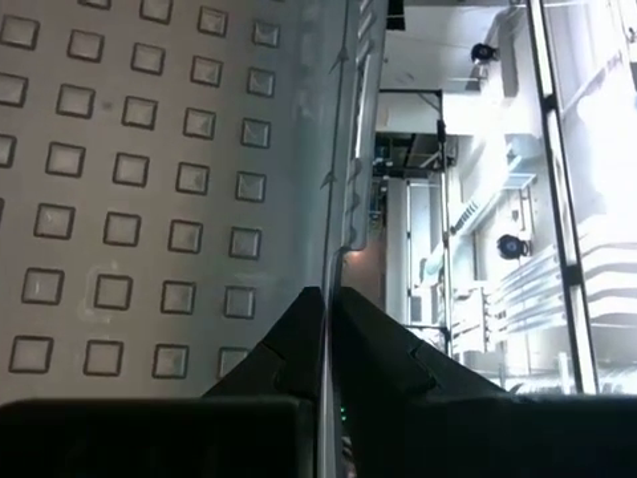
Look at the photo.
Now find how far point 81,169 is from point 543,118. I need it in feet. Round it. Return JSON.
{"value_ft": 11}
Please tell me whether point 536,230 or point 81,169 is farther from the camera. Return JSON.
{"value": "point 536,230"}
Let me know the depth of point 451,332. I need it in feet. Round it. Return JSON.
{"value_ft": 13}
Tell me how far into the scene point 453,343 sits, measured from the camera. I need it in feet. Round it. Return JSON.
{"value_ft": 13}
In this image, is point 543,118 over 19 feet away from the camera? Return JSON.
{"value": false}
